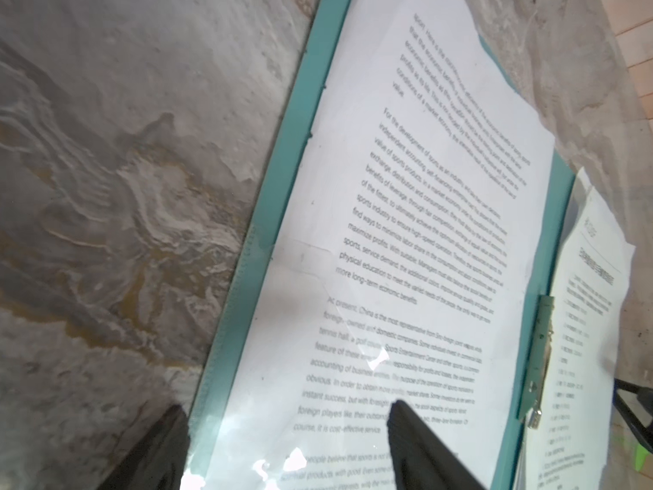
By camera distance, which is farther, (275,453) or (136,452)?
(275,453)

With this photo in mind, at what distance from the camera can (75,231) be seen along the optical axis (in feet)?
0.235

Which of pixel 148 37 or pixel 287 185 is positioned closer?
pixel 148 37

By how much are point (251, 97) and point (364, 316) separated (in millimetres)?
99

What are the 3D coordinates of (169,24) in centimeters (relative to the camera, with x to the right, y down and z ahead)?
(-4.8, -6.3, 8.4)

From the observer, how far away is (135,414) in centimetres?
8.2

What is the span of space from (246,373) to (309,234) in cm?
5.5

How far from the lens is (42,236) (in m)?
0.067

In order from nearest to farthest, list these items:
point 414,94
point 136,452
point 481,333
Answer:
point 136,452 < point 414,94 < point 481,333

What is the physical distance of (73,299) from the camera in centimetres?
7.2

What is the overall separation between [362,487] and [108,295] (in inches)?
5.71

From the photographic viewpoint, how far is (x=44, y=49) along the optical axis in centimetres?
6.7

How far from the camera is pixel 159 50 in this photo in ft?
0.272

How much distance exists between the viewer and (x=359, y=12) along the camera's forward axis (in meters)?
0.128

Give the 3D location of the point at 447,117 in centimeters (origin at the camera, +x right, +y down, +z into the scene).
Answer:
(6.4, -6.4, 17.0)

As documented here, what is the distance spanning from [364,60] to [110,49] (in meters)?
0.097

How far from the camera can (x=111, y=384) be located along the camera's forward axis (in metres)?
0.078

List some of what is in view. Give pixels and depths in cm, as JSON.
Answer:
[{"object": "folder", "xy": [292, 143], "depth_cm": 11.1}]
